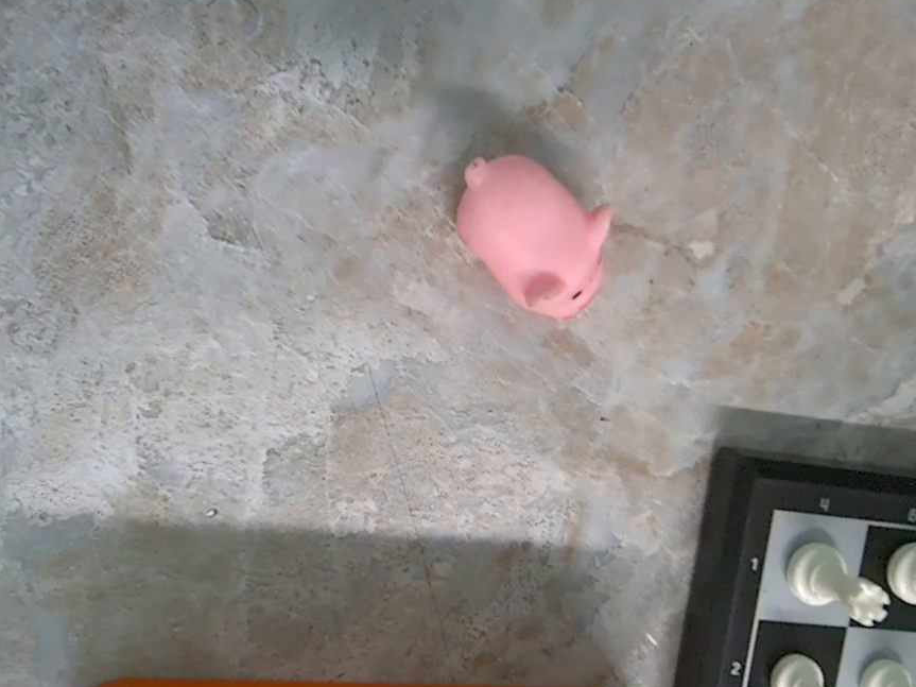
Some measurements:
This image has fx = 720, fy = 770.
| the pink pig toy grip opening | 1 inch |
